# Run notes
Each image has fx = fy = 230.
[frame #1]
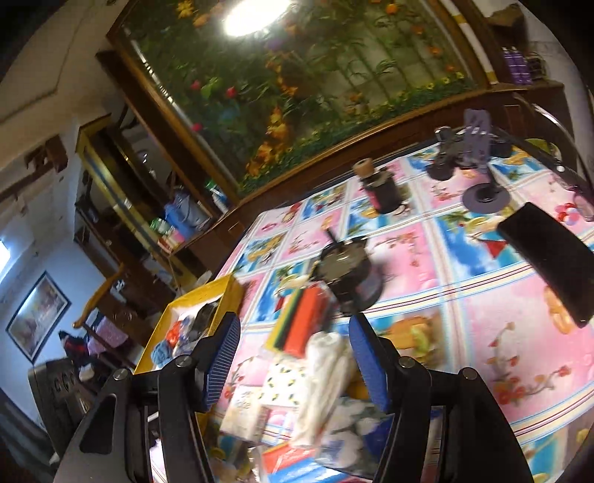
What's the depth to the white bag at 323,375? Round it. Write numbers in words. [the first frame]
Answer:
Sixteen centimetres.
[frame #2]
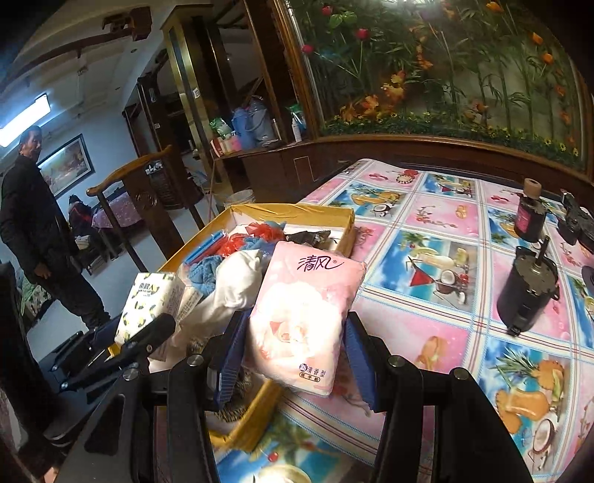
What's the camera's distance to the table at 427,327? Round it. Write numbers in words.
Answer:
Nineteen centimetres.
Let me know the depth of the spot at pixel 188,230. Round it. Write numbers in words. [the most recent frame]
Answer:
Two hundred sixty-five centimetres.
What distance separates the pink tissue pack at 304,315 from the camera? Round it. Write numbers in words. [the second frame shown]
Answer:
Eleven centimetres.
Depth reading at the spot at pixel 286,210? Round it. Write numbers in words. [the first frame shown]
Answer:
Sixty-nine centimetres.
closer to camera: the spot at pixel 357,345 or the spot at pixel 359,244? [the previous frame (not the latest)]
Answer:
The spot at pixel 357,345.
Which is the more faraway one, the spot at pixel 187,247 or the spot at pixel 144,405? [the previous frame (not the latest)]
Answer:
The spot at pixel 187,247.
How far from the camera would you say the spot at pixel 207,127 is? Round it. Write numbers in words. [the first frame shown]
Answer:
One hundred thirty-three centimetres.
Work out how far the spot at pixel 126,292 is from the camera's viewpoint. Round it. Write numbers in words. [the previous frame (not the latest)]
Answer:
Three hundred thirty-seven centimetres.
